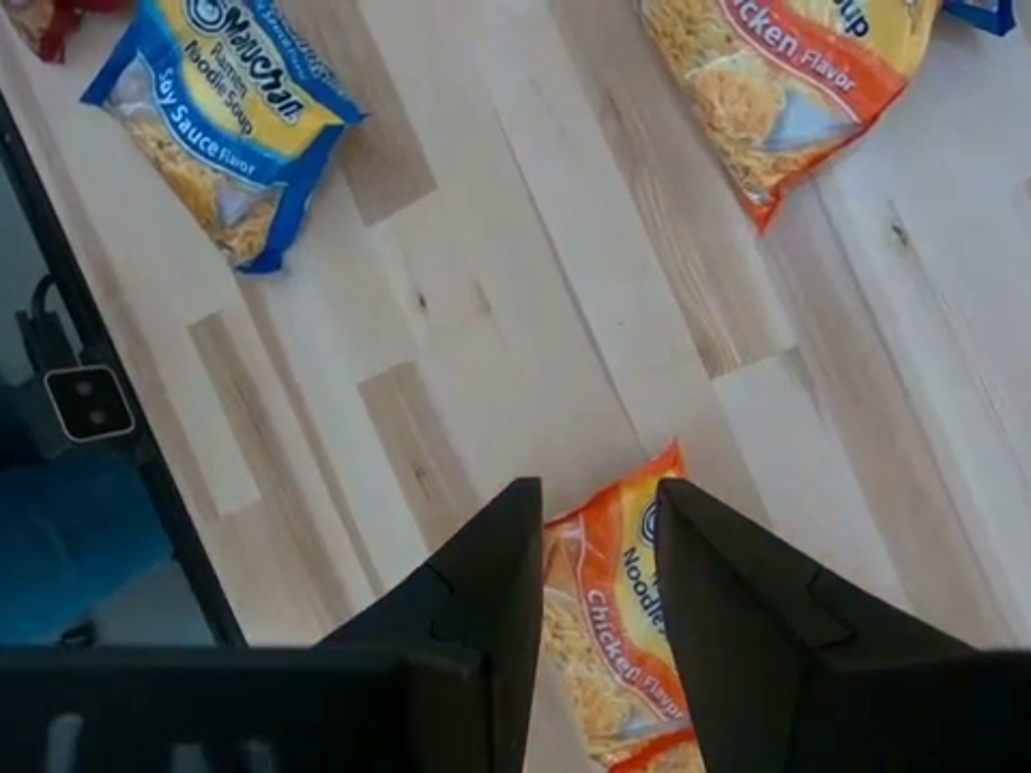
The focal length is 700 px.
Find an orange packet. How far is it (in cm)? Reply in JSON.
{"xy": [608, 653], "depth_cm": 31.7}
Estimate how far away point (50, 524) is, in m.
0.70
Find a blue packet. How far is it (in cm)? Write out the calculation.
Position in the image: (228, 99)
Edge pixels: (164, 176), (307, 46)
Span in pixels = sqrt((307 - 164)**2 + (176 - 46)**2) = 193 px
Physical span ~ 9.9 cm
Distance = focal length * physical span / span in pixels = 700 * 9.9 / 193 = 35.9 cm
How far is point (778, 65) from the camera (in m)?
0.28
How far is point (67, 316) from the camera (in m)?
0.42
